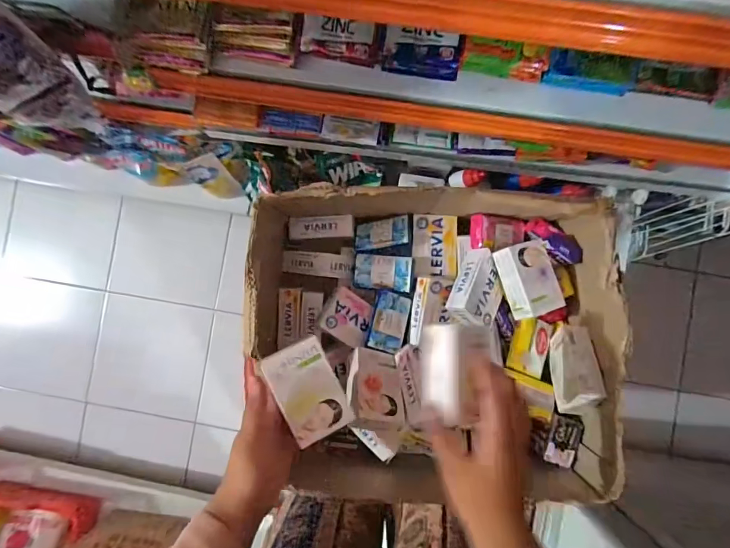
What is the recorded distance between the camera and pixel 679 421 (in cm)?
101.5

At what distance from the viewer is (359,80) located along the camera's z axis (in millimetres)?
501

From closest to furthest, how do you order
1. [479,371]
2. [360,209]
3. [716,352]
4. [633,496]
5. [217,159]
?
1. [479,371]
2. [360,209]
3. [217,159]
4. [716,352]
5. [633,496]

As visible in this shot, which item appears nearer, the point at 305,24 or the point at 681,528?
the point at 305,24

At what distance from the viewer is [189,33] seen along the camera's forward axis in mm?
455

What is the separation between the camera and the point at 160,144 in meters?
0.845

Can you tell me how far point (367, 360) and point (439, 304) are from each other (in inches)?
4.77

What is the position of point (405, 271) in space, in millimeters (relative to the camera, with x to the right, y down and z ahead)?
(56, -3, 557)

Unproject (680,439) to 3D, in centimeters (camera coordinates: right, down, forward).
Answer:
(78.4, 41.2, 101.2)

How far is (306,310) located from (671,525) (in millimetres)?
1092

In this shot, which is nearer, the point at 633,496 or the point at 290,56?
the point at 290,56

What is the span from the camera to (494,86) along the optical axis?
47.6 cm

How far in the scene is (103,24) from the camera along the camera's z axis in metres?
0.447

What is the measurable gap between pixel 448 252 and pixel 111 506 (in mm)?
1005

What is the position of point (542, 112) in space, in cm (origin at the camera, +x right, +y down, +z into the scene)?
(22.3, -20.3, 51.2)

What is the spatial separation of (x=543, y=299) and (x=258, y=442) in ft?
1.208

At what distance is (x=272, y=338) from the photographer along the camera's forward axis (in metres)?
0.599

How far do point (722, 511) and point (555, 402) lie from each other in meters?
0.807

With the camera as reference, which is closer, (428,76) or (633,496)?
(428,76)

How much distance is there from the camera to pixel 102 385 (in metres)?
1.090

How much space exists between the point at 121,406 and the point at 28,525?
0.299 metres

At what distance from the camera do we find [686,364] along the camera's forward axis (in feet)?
3.318

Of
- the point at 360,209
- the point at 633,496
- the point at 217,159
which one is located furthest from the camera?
the point at 633,496
